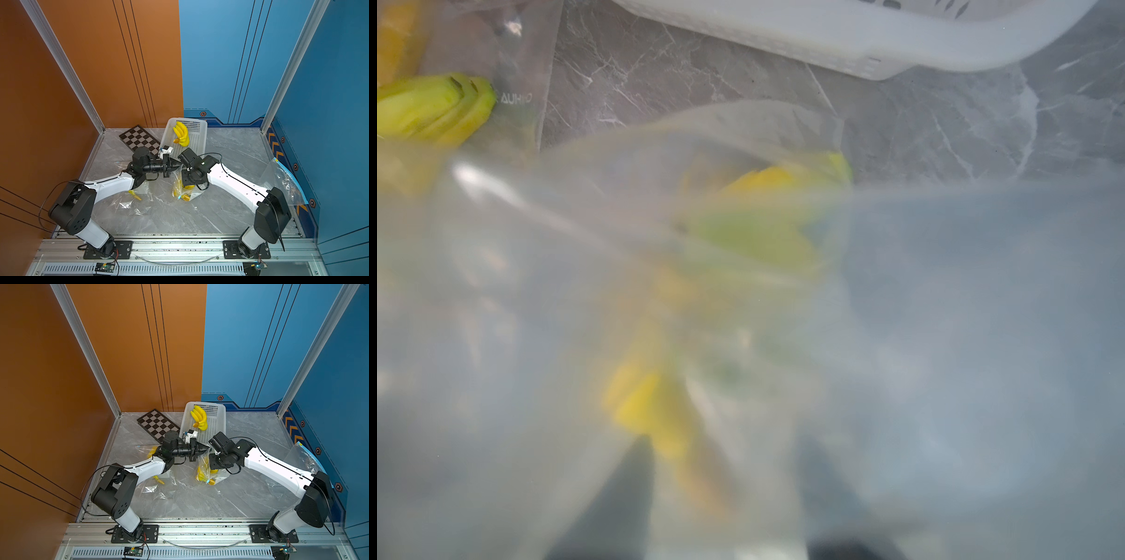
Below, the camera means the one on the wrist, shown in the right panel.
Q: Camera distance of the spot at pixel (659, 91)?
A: Looks like 0.225 m.
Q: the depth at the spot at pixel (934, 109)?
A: I'd estimate 0.208 m.
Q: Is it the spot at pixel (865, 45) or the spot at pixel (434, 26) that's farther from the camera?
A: The spot at pixel (434, 26).
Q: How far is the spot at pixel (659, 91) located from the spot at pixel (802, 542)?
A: About 0.328 m.
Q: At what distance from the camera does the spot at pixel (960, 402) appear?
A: That's 0.224 m.
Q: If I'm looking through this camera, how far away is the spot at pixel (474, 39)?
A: 0.236 m, roughly.
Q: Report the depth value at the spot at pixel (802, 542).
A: The camera is 0.240 m from the spot at pixel (802, 542).
